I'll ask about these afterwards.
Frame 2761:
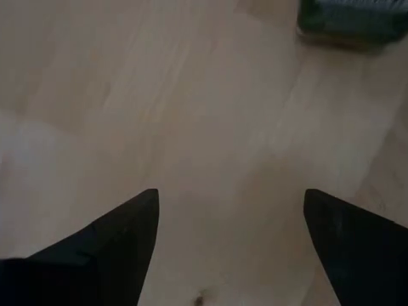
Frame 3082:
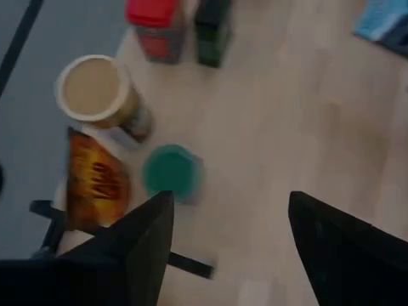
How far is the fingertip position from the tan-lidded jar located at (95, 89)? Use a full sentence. The Euclidean distance from the gripper fingertips to the tan-lidded jar located at (95, 89) is 15.8 cm.
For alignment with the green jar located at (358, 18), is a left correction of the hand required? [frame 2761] No.
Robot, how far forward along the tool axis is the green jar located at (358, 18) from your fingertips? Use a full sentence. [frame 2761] Along the gripper's pointing direction, the green jar located at (358, 18) lies ahead of the fingertips by 1.9 cm.
